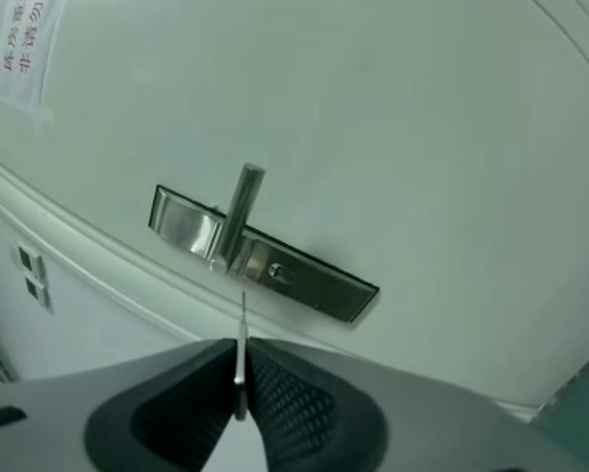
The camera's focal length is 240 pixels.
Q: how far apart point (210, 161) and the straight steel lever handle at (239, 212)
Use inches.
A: 3.6 inches
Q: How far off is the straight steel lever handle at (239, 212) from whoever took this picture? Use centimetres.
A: 22.4 centimetres
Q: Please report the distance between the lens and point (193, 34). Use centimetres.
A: 20.5 centimetres
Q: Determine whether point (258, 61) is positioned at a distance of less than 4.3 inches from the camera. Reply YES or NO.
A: NO
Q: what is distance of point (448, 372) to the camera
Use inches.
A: 15.4 inches
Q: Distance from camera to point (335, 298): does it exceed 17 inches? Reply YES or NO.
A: NO
